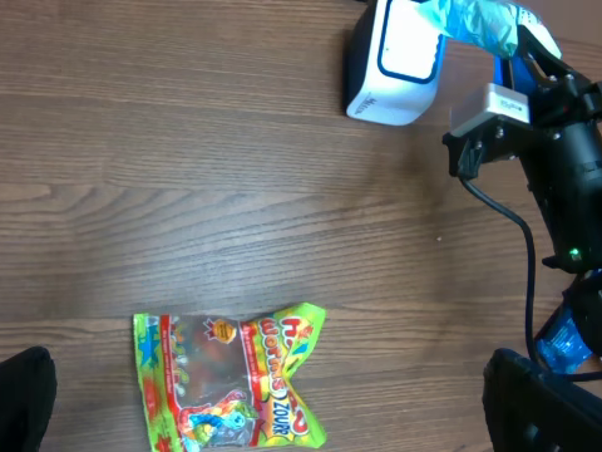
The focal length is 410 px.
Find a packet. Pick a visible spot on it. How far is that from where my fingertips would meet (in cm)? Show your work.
Where the fingertips would meet: pixel (260, 371), depth: about 9.5 cm
Packet: pixel (218, 363), depth: about 35.5 cm
Ahead = object depth - fingertip depth = 35.5 - 9.5 = 26.0 cm
Right of the fingertips: about -3.9 cm
Down from the fingertips: about 8.5 cm
Straight-line distance = sqrt(ahead^2 + right^2 + down^2) = sqrt(26.0^2 + (-3.9)^2 + 8.5^2) = 27.6 cm
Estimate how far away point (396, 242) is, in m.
0.473
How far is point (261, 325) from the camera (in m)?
0.381
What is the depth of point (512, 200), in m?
0.534
